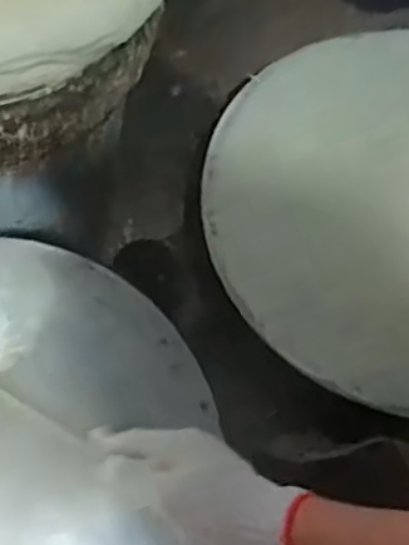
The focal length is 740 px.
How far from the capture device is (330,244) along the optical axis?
683 millimetres

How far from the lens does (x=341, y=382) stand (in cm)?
64.4

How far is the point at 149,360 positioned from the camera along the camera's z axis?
2.034 feet

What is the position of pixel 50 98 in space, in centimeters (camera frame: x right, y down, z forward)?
(-14.2, -16.0, 67.4)

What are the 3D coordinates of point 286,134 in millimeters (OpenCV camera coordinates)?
(72, -127, 710)

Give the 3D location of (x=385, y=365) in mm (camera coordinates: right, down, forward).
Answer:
(147, 78, 649)

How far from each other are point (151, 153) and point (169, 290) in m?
0.71

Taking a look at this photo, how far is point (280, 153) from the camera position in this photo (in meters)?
0.70

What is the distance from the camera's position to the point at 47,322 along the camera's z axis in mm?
619

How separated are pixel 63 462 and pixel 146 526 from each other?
0.268 feet

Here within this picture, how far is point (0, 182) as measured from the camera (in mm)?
803

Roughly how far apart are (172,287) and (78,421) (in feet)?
1.64

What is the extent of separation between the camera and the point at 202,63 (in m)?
1.65

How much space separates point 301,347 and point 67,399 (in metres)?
0.21

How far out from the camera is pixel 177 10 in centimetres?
165.9

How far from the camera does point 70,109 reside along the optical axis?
2.309 ft
